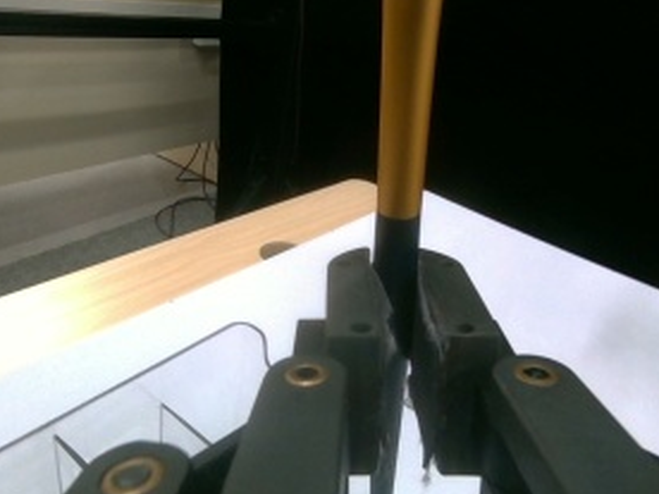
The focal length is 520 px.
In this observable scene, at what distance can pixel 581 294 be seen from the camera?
0.511 metres

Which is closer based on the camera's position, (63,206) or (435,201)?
(435,201)

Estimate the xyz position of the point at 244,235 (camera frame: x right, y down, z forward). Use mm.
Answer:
(-87, -12, 540)

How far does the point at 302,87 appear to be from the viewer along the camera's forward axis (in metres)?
1.520

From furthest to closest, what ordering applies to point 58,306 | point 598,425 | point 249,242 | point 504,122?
1. point 504,122
2. point 249,242
3. point 58,306
4. point 598,425

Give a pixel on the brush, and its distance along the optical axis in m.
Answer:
(404, 118), 0.081 m

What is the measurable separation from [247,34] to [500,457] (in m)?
1.367

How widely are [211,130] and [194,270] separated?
1553 mm

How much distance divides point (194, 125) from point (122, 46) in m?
0.394

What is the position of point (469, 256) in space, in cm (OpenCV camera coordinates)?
(14.7, 1.0, 54.0)

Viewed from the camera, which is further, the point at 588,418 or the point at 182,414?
the point at 182,414

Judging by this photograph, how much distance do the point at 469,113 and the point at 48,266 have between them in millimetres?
1270

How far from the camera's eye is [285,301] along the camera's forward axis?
417 millimetres

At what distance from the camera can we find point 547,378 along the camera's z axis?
0.069m

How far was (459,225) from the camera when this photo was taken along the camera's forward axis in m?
0.609

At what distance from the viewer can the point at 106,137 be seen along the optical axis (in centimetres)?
157.9

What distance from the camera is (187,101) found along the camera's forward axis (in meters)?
1.775

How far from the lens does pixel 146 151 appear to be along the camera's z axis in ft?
5.675
